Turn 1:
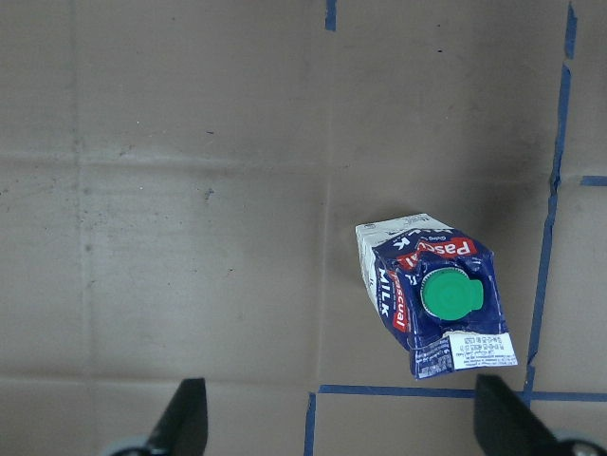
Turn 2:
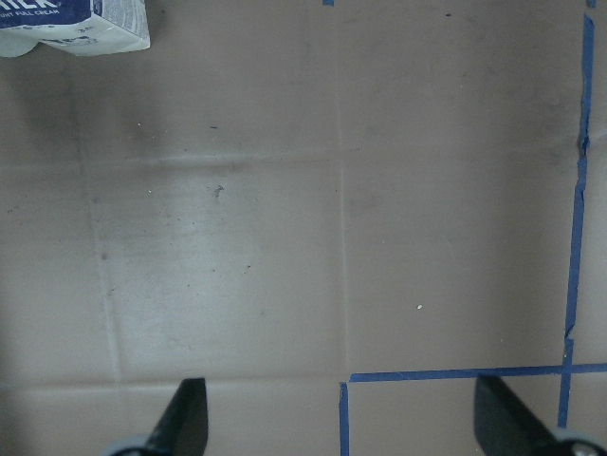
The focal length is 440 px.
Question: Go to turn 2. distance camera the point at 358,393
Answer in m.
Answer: 0.479

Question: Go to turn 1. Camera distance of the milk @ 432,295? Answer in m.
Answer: 0.272

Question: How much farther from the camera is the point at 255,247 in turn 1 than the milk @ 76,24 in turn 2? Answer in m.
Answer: 0.148

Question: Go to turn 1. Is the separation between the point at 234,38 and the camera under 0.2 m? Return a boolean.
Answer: false

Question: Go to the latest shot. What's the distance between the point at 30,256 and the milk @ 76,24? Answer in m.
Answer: 0.257

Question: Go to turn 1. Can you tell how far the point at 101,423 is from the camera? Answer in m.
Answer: 0.489

